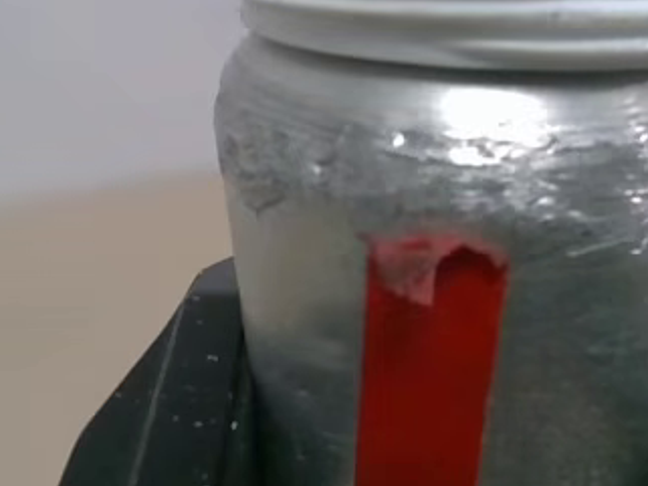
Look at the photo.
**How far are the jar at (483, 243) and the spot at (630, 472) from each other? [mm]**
Approximately 24 millimeters

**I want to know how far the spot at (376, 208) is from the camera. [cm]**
Approximately 5.6 centimeters

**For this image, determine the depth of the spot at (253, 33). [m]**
Approximately 0.064 meters

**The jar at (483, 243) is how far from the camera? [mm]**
Approximately 55 millimeters

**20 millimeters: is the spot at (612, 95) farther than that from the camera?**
Yep

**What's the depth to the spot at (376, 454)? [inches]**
Approximately 2.4 inches

